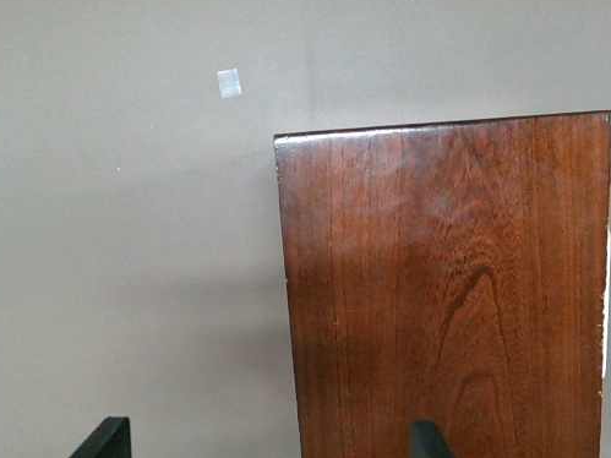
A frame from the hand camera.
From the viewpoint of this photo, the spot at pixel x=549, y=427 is 15.5 in away.
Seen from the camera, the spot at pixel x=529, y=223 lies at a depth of 14.5 in.
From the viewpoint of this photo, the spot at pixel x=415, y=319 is 14.9 in away.
